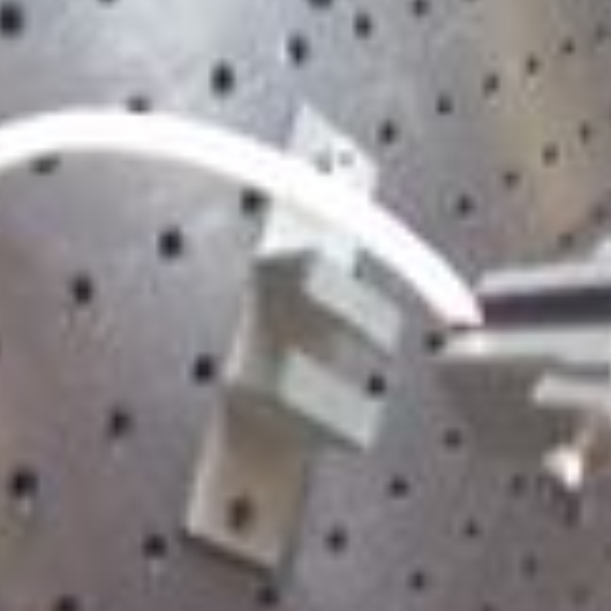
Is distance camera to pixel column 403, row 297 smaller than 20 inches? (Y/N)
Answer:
Y
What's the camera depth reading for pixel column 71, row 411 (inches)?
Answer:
6.9 inches
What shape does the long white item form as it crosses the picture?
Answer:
It forms a smooth, curved arc.
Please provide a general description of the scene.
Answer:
The photo shows a grey metal surface covered with a regular pattern of holes, on which a pale bracket with protruding prongs is mounted. A white cable or tube curves across the upper part of the view. Its end is beside the gripper jaws at the right edge, and the image is rather blurry.
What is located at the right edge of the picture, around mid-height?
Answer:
The jaws of a gripper.
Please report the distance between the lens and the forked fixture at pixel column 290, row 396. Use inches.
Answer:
6.8 inches
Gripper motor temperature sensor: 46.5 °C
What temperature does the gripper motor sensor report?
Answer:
46.5 °C
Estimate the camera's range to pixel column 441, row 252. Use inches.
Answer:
9.5 inches
